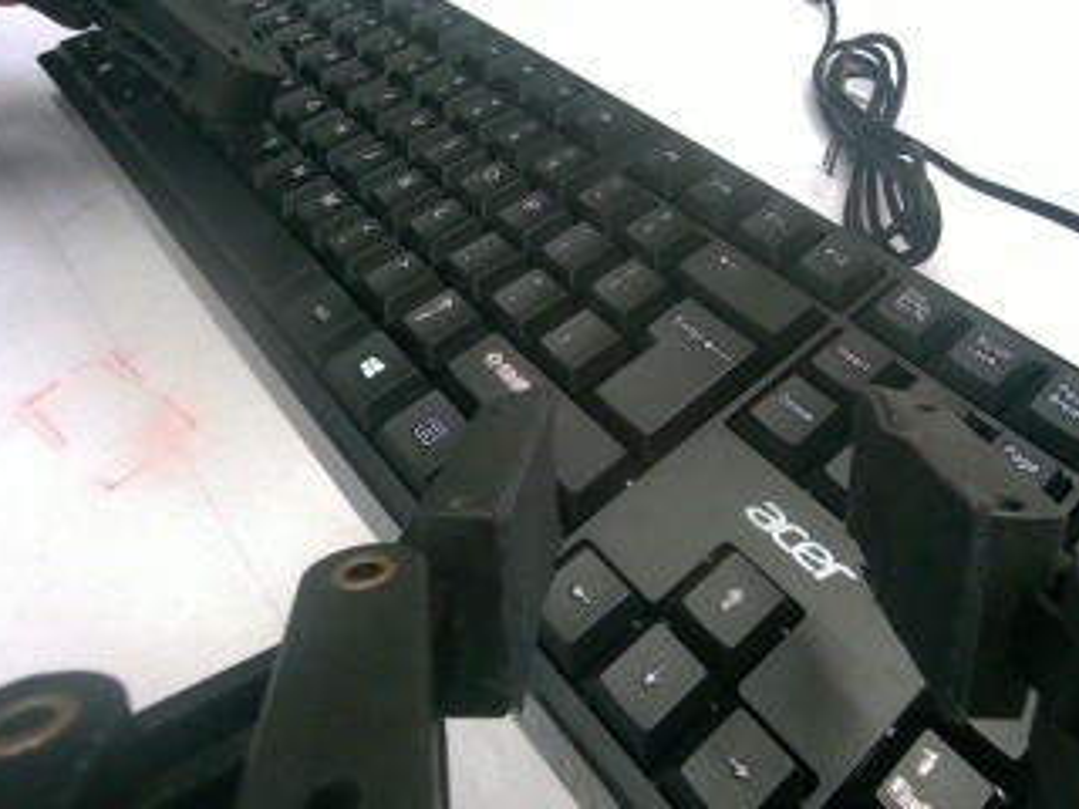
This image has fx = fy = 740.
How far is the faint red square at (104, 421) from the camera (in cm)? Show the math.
Actual size ≈ 2.5 cm
Edges: (70, 465), (137, 380)
Size in pixels = √((137 - 70)² + (465 - 380)²) = 108 px
Distance = focal length · actual size / size in pixels = 740 · 2.5 / 108 = 17.1 cm
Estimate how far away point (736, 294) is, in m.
0.168
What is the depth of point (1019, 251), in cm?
20.8
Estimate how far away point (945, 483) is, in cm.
7.6
